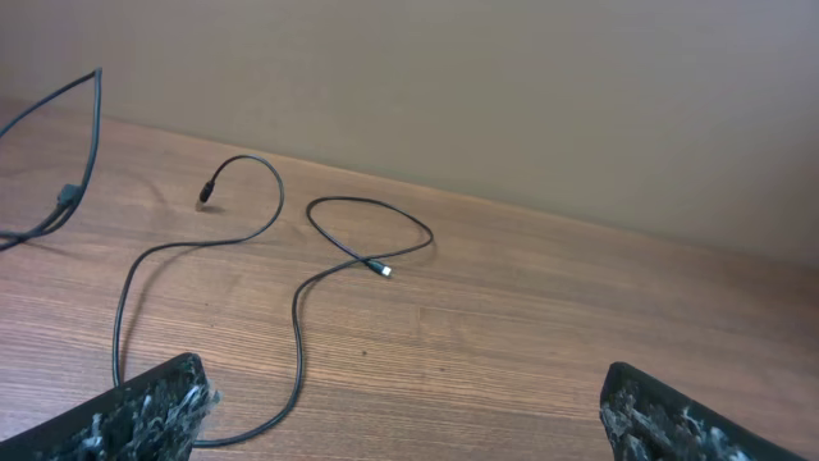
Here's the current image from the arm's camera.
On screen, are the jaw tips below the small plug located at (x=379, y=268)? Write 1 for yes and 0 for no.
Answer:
1
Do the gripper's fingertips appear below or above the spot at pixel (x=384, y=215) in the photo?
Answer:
Below
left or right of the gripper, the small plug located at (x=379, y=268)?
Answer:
Left
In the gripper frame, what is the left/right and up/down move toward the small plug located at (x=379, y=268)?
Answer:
3.1 cm left / 14.7 cm down
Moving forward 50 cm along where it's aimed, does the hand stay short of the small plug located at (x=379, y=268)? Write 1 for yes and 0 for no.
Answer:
0
